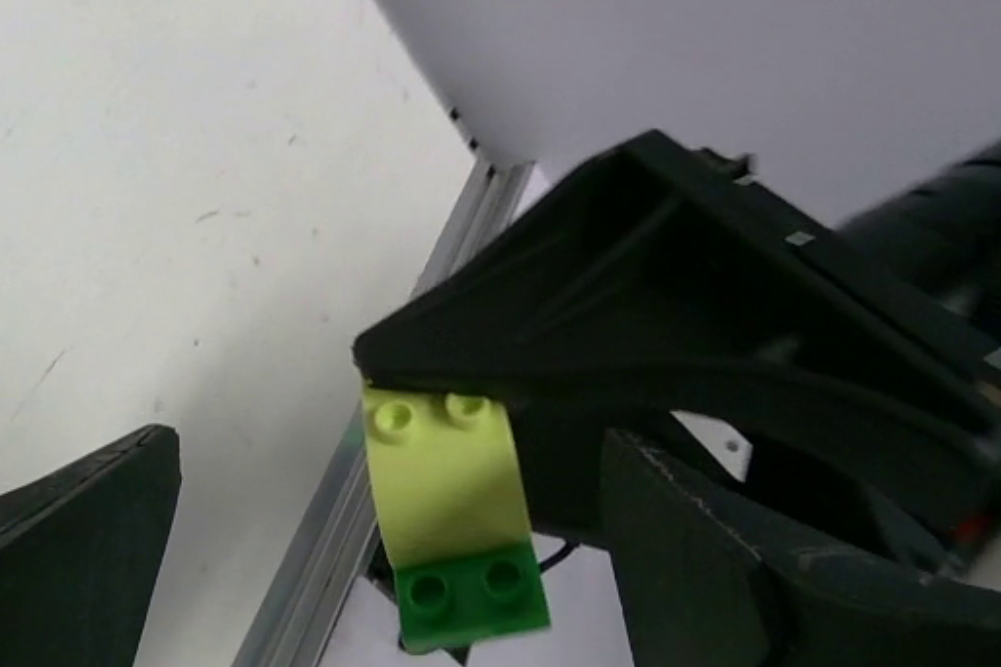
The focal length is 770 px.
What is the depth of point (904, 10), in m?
0.47
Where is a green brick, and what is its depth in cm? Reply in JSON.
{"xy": [455, 603], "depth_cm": 16.0}
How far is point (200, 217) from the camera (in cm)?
38.9
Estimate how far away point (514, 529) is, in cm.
16.4
